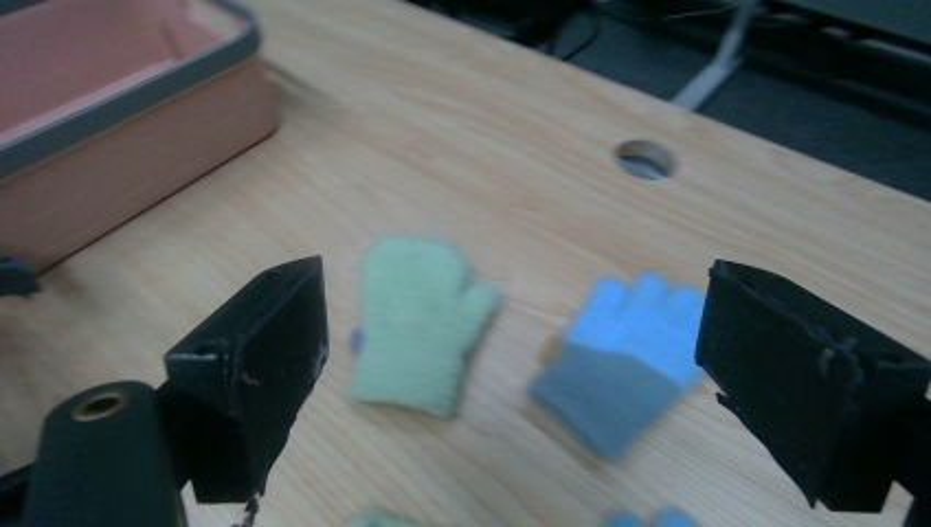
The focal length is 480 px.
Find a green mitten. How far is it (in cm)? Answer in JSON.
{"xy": [420, 319], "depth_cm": 27.6}
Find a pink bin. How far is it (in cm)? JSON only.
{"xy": [119, 113], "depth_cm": 29.4}
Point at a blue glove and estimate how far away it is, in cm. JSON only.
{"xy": [624, 359], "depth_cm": 26.8}
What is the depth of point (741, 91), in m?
1.41
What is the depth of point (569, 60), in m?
1.54
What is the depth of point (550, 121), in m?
0.42
